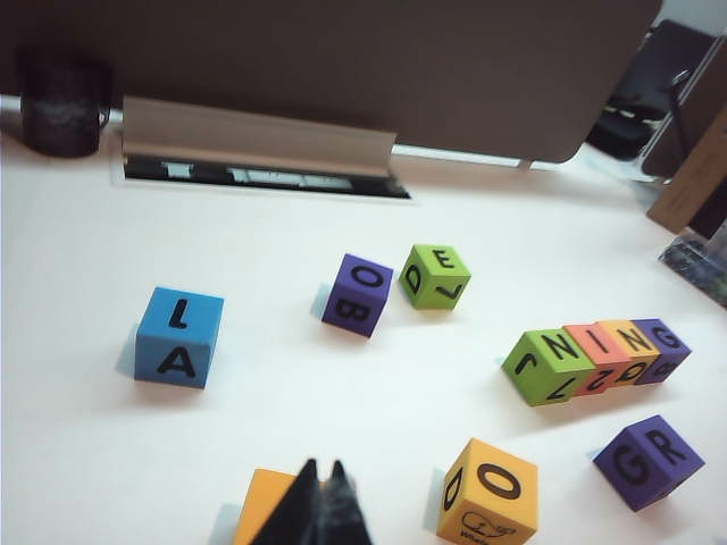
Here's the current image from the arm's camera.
If a vertical line is drawn on the image halfway between the blue block near (180,323) and the green block near (435,277), is the green block near (435,277) to its left or right? Answer: Right.
Scanning the photo from the right edge inward, does the green block near (435,277) show up earlier than the blue block near (180,323)? Answer: Yes.
